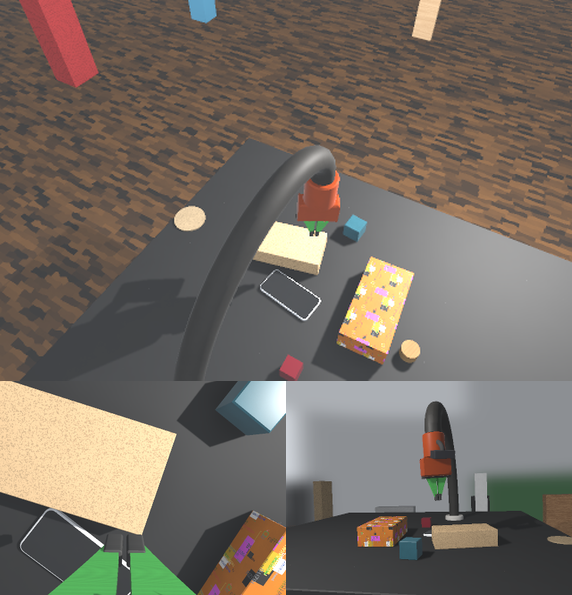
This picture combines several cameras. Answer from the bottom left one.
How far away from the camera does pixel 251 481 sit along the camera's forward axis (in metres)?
0.260

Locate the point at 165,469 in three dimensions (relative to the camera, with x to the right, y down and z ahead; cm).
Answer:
(2.6, -2.1, 25.4)

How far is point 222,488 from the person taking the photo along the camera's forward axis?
260 millimetres

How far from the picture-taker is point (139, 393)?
0.238 m

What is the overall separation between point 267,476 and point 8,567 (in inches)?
13.12

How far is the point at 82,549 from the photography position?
0.260 m

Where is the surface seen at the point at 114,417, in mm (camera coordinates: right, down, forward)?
(-25, -63, 195)

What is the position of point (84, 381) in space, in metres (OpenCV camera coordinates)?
(-0.063, -0.115, 0.233)

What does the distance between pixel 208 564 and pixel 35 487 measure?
21.8 cm

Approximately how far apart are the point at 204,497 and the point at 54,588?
22.1 cm

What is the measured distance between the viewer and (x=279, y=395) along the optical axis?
0.657 ft

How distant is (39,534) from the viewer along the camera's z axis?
25.5cm

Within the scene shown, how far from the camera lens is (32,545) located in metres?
0.257

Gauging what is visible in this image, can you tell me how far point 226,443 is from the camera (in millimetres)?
251

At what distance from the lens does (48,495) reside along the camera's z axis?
0.206 metres
